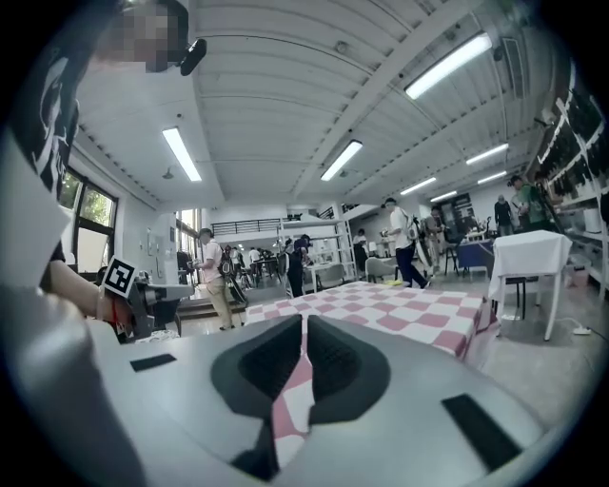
Which is nearer in depth, the point at [350, 148] or the point at [239, 118]?
The point at [239, 118]
Which is nearer in depth, the point at [290, 197] or the point at [373, 273]?
The point at [373, 273]
Which is nearer in depth, the point at [353, 160] or the point at [392, 315]?
The point at [392, 315]
Kindly provide the distance between the point at [353, 160] and the point at [373, 273]. In m, please.
~2.57 m
What's the spatial distance between the point at [245, 170] and the point at [350, 148], in m?
~2.16 m
